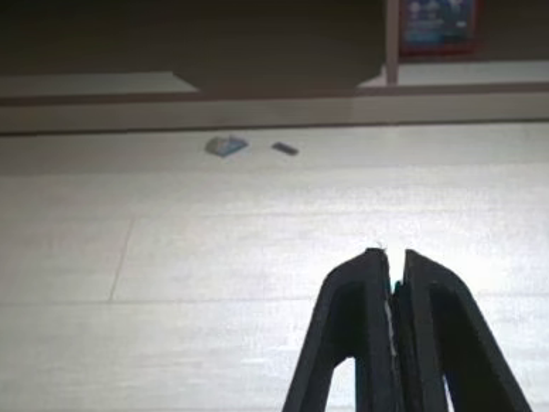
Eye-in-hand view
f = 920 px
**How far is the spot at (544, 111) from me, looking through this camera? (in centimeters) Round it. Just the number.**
152

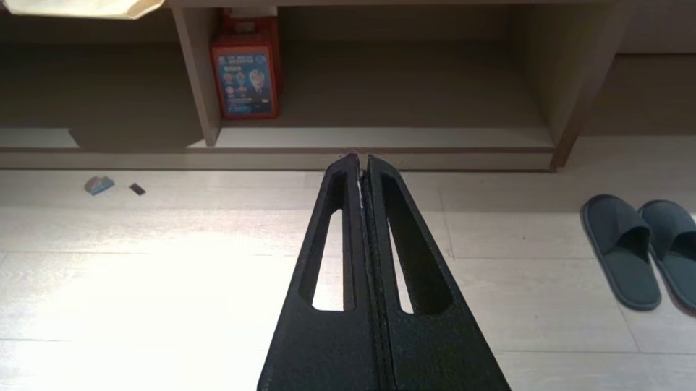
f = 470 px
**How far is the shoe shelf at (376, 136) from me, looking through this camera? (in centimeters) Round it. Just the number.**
110

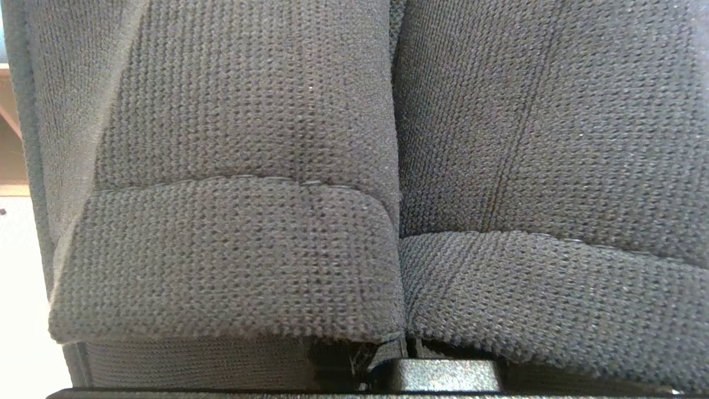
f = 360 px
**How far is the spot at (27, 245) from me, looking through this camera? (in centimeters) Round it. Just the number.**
100

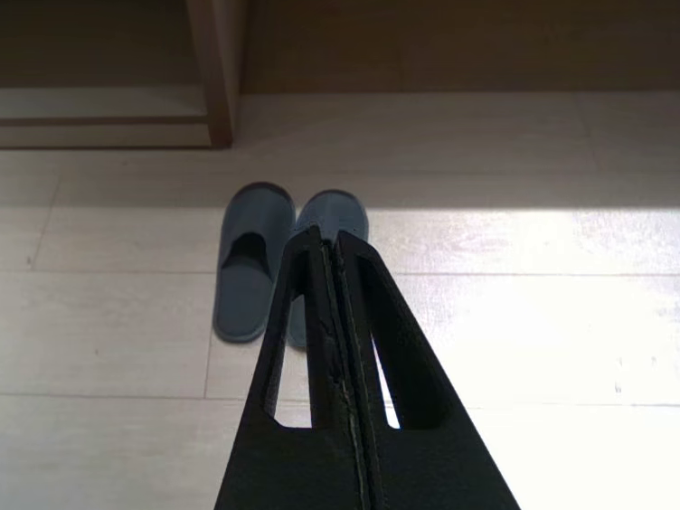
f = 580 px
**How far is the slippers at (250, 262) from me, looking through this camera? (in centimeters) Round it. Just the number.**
84

